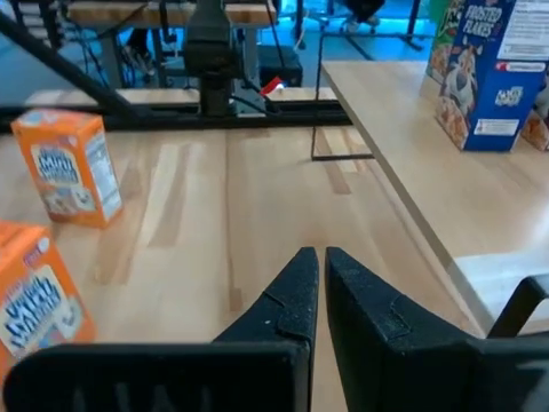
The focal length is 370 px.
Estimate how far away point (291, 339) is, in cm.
5.9
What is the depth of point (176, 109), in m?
0.659
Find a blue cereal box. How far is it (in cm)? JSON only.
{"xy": [509, 29], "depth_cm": 24.3}
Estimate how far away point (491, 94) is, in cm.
27.1
